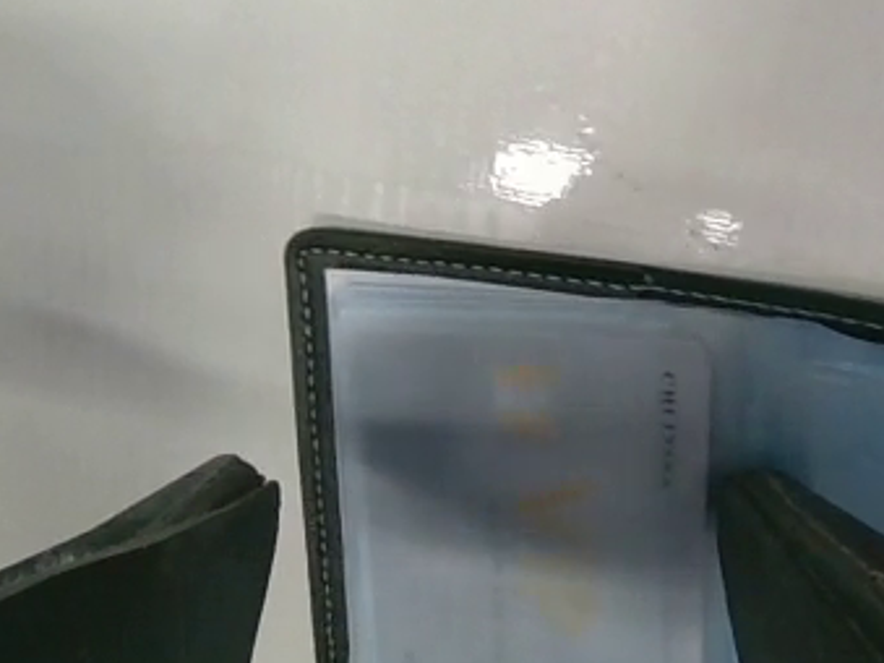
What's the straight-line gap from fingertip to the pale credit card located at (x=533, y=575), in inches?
0.9
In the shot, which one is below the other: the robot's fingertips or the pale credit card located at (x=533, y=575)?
the pale credit card located at (x=533, y=575)
